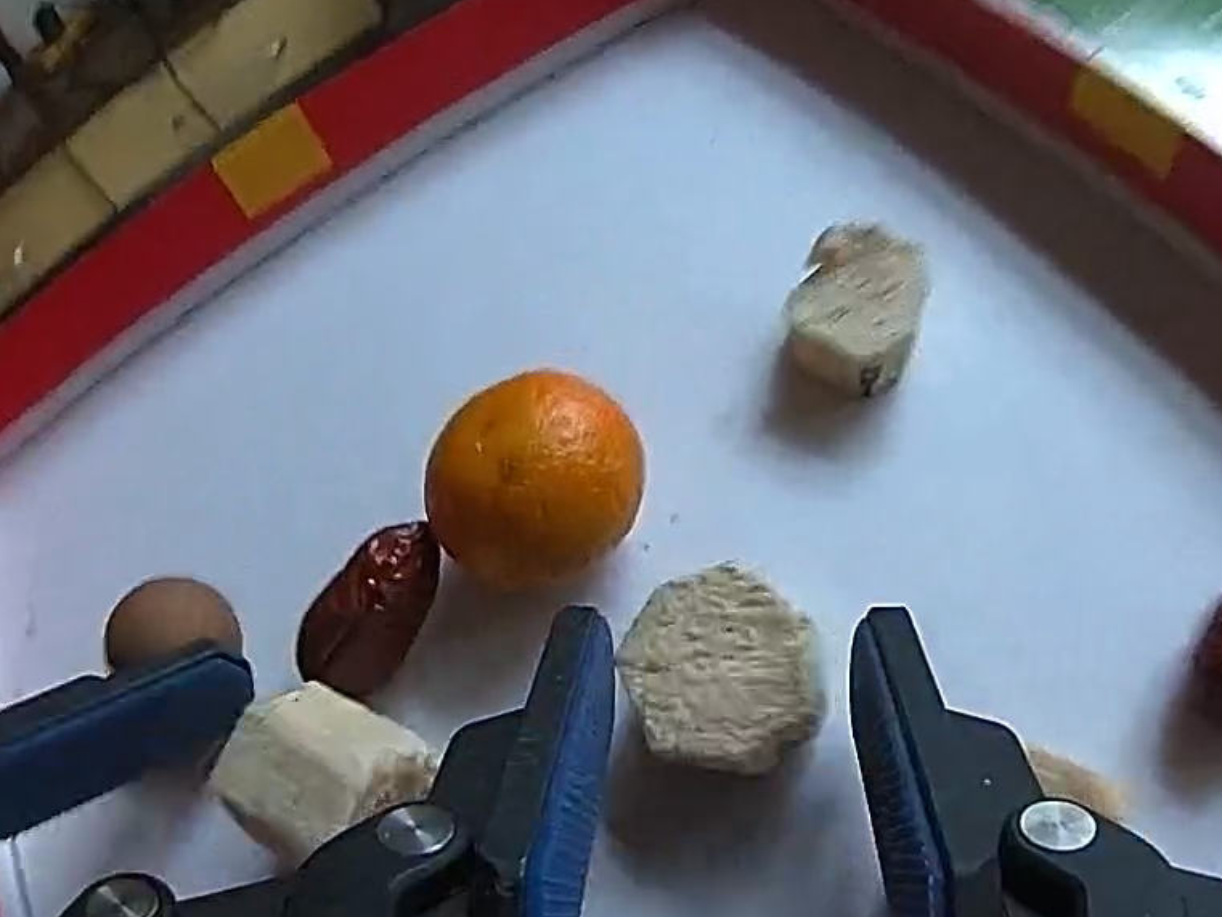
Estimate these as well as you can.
If the centre marker had to be moved to sit on the wrinkled red date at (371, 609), should the marker go right or left? left
Trimming one side off the image so that the wrinkled red date is cut out, which side goes, the left or right? left
